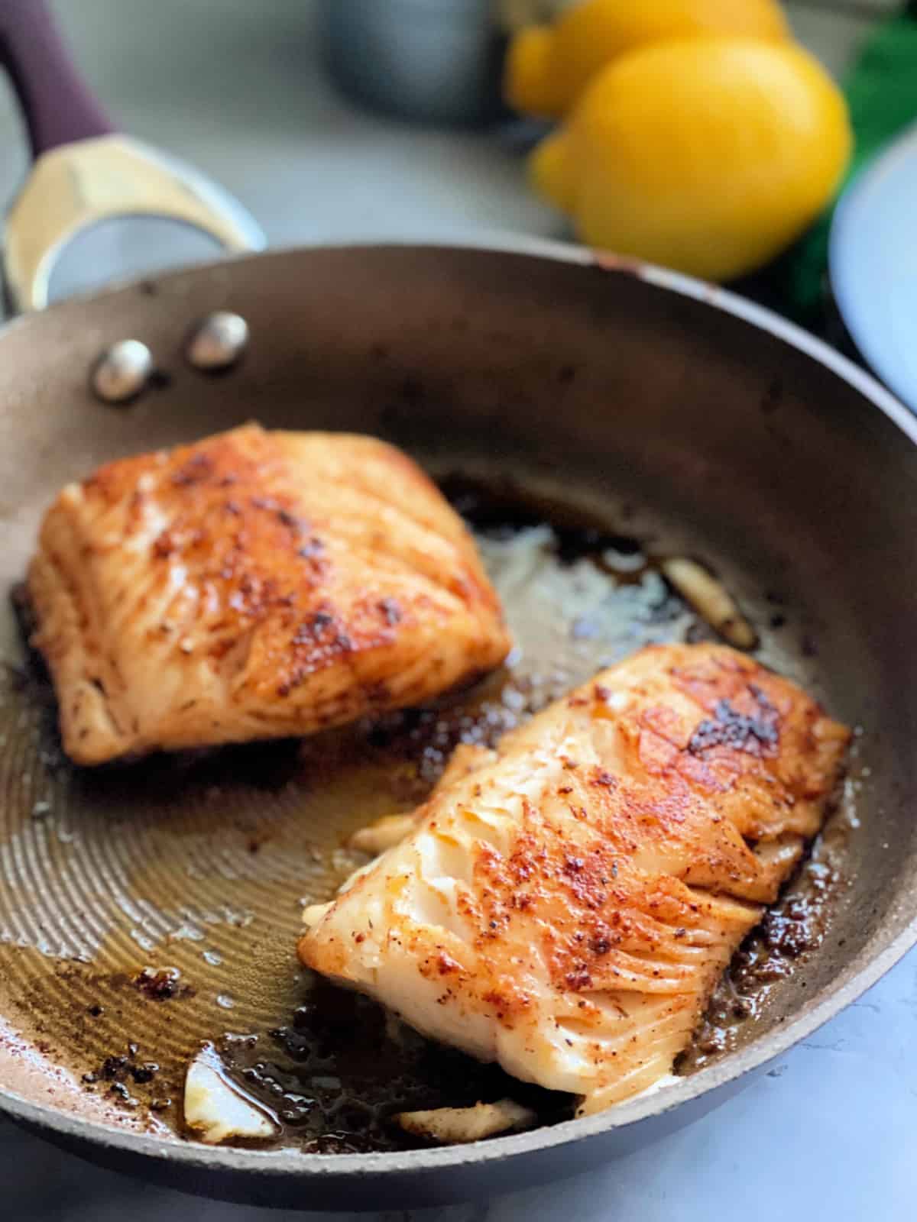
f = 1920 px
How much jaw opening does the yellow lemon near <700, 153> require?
2.5 inches
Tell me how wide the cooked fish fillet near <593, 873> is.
2.5 inches
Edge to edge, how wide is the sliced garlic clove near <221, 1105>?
0.5 inches
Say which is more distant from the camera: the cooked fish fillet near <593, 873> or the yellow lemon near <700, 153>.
the yellow lemon
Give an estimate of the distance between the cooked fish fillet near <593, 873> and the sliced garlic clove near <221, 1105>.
3.2 inches
